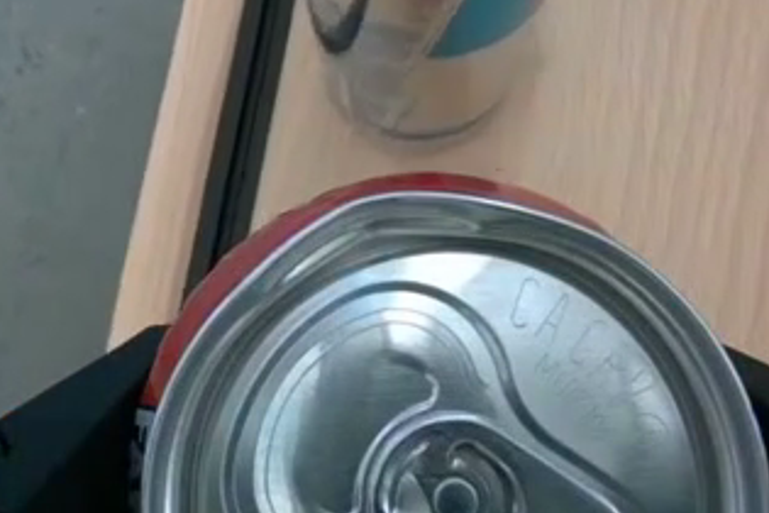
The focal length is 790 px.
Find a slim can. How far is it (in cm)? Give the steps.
Position in the image: (455, 465)
Edges: (151, 417), (749, 414)
Size in pixels = sqrt((749 - 151)**2 + (417 - 414)**2) = 598 px
True size ~ 5.6 cm
Distance = focal length * true size / size in pixels = 790 * 5.6 / 598 = 7.4 cm
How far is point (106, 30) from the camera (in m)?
1.120
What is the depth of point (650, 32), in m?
0.219
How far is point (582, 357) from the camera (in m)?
0.074
